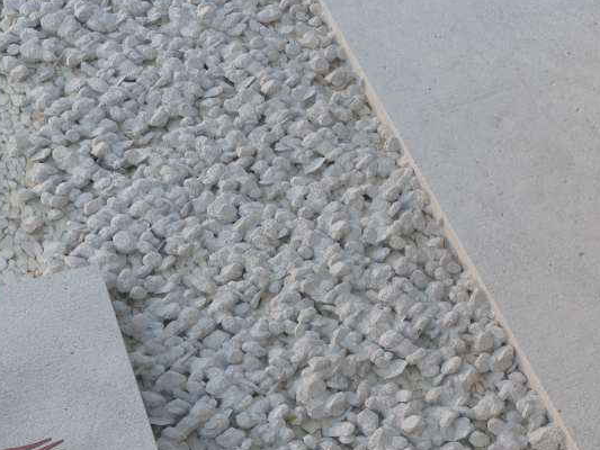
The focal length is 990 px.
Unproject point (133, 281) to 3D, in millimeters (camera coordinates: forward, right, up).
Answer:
(2240, -379, -129)

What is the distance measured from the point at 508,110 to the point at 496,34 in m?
0.30

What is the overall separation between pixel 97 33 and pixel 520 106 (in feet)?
3.79

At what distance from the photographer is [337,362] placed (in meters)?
2.14

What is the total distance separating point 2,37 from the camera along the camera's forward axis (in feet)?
8.81

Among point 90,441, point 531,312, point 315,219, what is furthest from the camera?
point 315,219

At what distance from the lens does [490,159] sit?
100 inches

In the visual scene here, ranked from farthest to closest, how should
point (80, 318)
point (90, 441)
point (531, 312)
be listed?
1. point (531, 312)
2. point (80, 318)
3. point (90, 441)

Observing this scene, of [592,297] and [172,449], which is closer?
[172,449]

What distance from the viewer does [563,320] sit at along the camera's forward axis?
2258 millimetres

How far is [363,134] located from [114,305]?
82 cm

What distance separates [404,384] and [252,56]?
104 cm

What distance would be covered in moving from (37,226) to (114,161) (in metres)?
0.27

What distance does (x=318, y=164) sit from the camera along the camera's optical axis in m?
2.52

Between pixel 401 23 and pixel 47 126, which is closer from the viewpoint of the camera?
pixel 47 126

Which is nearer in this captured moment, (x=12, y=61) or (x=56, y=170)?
(x=56, y=170)

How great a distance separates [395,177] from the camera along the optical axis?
8.24 feet

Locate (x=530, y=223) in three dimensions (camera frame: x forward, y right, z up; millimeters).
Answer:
(2428, 552, 2)

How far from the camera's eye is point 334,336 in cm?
219

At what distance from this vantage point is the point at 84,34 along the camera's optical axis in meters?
2.74

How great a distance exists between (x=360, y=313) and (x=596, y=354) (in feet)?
1.71

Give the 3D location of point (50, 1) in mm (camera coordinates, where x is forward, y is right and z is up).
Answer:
(2804, -700, 624)

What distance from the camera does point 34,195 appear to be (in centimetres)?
239
